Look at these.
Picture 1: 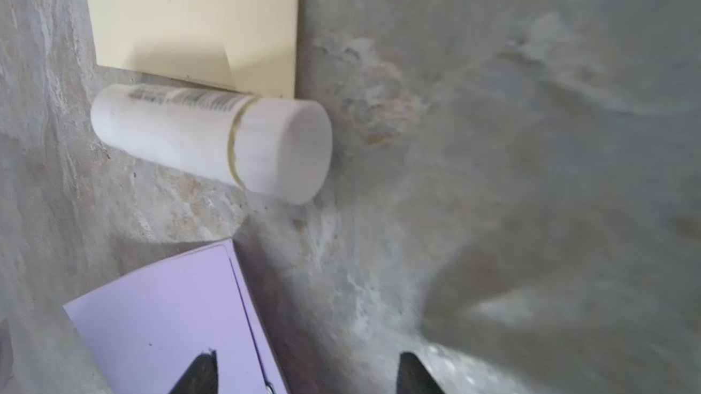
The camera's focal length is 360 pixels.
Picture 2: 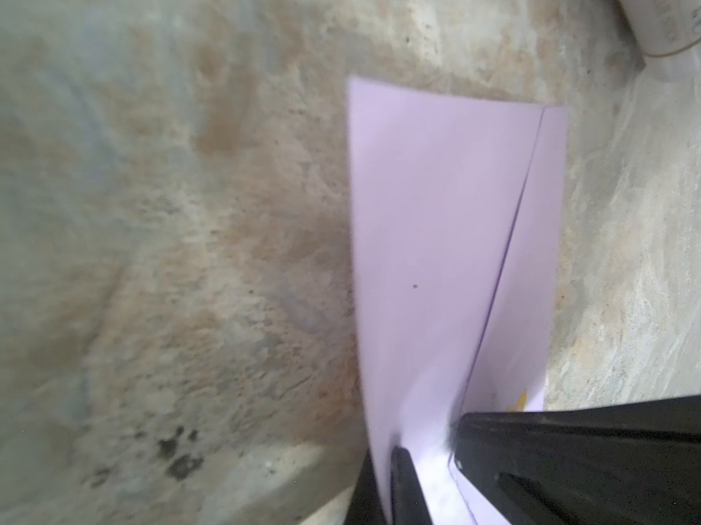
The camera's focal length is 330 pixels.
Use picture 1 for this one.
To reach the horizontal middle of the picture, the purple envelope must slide right.
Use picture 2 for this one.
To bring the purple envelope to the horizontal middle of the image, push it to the left.
